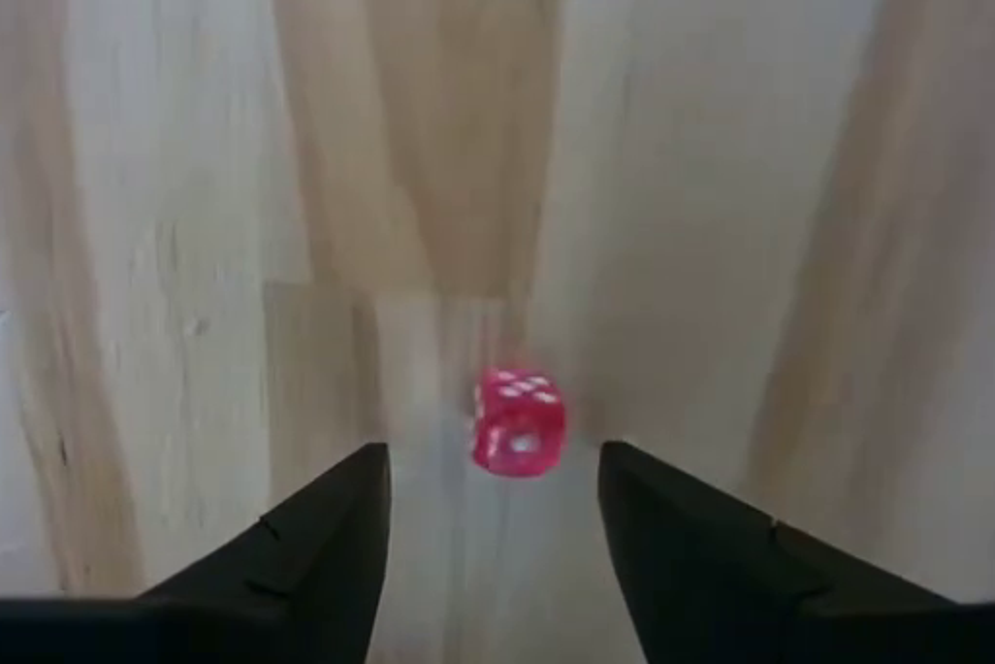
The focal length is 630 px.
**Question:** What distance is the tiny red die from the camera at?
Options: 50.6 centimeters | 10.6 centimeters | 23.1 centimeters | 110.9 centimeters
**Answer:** 10.6 centimeters

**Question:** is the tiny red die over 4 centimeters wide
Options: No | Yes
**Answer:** No

